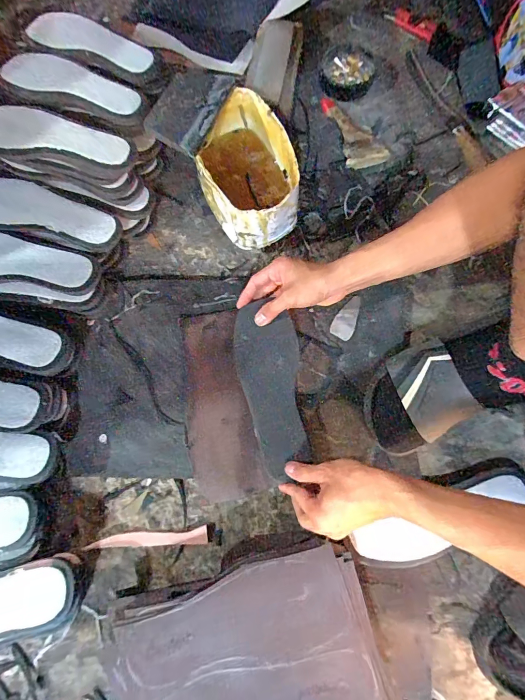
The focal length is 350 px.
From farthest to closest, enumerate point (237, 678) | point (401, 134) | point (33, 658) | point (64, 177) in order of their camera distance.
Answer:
point (401, 134)
point (64, 177)
point (33, 658)
point (237, 678)

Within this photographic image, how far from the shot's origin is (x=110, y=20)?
2.176 ft

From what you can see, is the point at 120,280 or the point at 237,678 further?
the point at 120,280

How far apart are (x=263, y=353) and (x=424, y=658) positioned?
40.7cm

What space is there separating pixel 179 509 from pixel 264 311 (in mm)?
288

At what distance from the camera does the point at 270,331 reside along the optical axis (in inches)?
20.32

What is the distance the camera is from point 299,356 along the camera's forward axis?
51.3 cm

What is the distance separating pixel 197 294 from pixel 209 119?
0.24m

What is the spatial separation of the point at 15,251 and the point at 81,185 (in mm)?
138

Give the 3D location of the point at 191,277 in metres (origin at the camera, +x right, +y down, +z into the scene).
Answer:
(-0.115, -0.118, 0.552)

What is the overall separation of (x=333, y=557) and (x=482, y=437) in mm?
258

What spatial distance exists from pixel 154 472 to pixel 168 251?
34.2cm

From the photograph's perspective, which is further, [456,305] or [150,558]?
[456,305]

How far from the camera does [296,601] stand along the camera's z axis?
40.3 centimetres

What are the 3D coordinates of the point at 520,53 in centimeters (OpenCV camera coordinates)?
(41.2, -47.9, 56.9)

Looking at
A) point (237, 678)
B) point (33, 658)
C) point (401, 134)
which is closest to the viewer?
point (237, 678)

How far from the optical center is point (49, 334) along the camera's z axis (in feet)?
1.50

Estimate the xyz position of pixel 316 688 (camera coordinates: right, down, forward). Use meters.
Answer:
(0.054, 0.353, 0.397)

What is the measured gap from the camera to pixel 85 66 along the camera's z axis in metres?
0.50

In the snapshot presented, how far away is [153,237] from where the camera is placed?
0.57 m

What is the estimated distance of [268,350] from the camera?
512 millimetres

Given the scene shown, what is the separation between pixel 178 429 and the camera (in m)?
0.49
